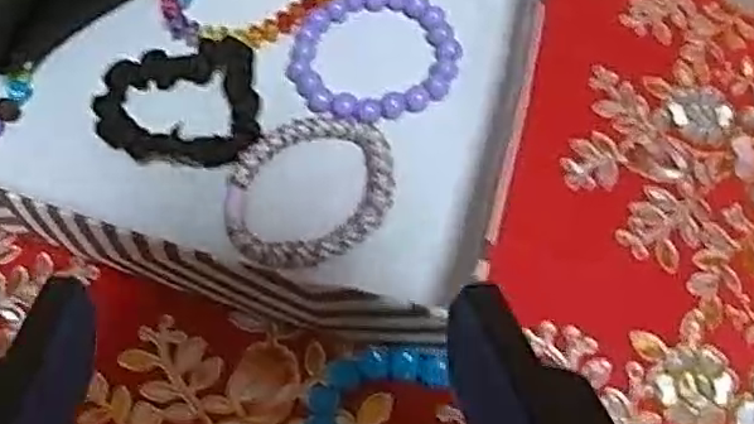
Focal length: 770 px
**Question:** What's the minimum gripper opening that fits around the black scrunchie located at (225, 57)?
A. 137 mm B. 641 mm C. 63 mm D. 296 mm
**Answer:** C

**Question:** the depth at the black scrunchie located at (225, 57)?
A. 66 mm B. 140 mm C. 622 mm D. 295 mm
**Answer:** D

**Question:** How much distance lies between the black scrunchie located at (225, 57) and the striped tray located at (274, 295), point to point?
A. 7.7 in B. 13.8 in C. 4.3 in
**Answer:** C

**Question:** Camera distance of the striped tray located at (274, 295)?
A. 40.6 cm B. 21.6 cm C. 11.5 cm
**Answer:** B

